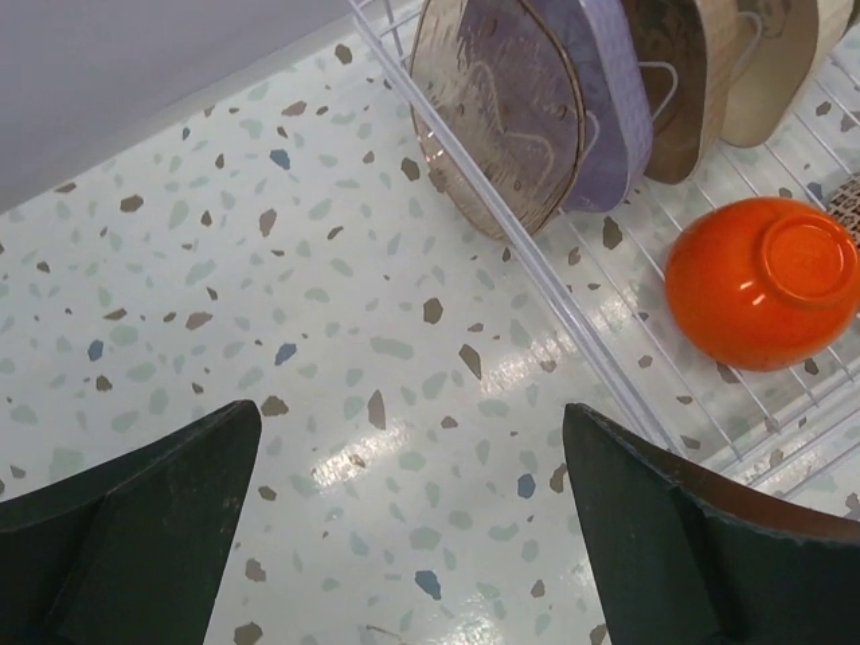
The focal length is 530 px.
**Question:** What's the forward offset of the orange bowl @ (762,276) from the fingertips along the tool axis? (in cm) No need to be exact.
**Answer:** 13 centimeters

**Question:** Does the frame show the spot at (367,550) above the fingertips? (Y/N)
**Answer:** N

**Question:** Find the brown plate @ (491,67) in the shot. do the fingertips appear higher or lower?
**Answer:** lower

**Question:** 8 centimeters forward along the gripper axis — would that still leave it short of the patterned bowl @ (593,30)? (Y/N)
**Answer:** Y

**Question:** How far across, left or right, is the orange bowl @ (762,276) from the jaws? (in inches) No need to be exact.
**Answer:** 7 inches right

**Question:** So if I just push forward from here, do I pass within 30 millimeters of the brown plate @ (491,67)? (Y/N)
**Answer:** N

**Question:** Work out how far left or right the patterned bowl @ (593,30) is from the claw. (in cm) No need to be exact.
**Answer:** 8 centimeters right

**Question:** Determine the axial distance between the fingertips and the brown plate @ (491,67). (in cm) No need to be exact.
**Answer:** 24 centimeters

